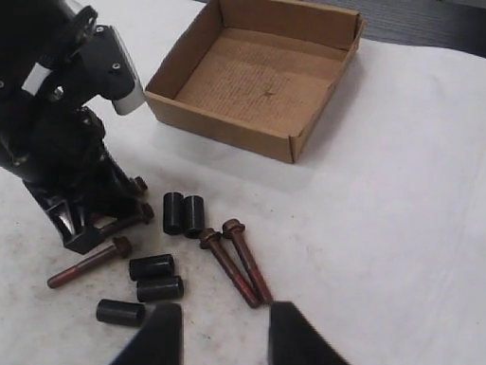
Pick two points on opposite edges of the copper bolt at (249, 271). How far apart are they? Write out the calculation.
Real size ≈ 7.0 cm
Endpoints: (230, 220), (261, 301)
Apparent size = sqrt((261 - 230)^2 + (301 - 220)^2) = 87 px
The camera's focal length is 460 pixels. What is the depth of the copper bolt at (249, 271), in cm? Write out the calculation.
Depth = focal length * real size / apparent size = 460 * 7.0 / 87 = 37.0 cm
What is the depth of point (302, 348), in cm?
9.2
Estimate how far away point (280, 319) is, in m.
0.104
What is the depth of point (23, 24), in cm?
25.6
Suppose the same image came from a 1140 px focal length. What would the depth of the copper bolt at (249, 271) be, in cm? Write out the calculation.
Depth = focal length * real size / apparent size = 1140 * 7.0 / 87 = 91.7 cm
